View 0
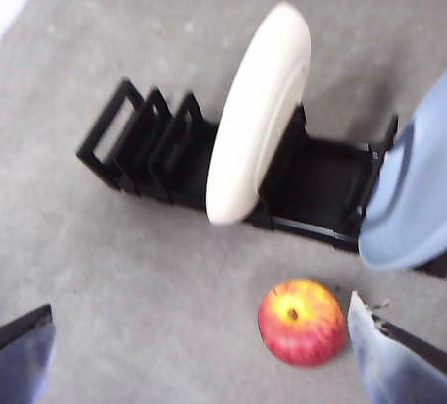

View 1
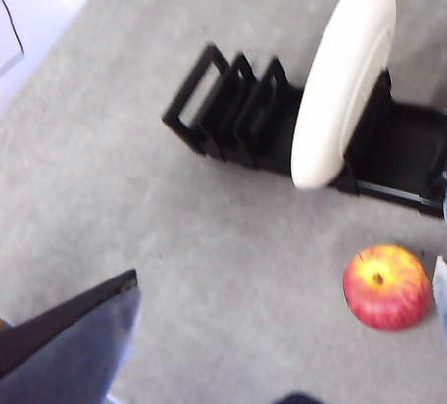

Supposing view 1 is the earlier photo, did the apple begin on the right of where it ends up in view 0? yes
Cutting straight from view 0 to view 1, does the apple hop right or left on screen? right
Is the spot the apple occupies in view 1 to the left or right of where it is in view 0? right
